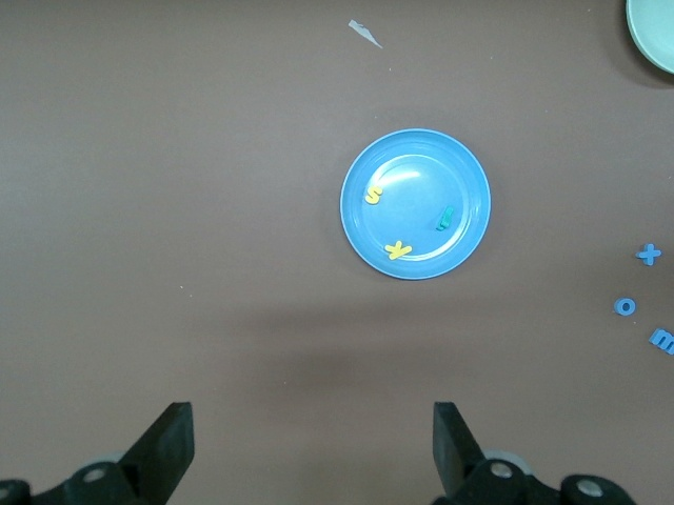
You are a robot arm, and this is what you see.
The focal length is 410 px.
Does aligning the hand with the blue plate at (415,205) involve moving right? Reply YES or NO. YES.
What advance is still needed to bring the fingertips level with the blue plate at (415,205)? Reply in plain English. 401 millimeters or so.
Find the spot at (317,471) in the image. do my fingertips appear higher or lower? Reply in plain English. The fingertips are higher in the image.
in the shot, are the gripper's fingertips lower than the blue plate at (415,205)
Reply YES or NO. YES.
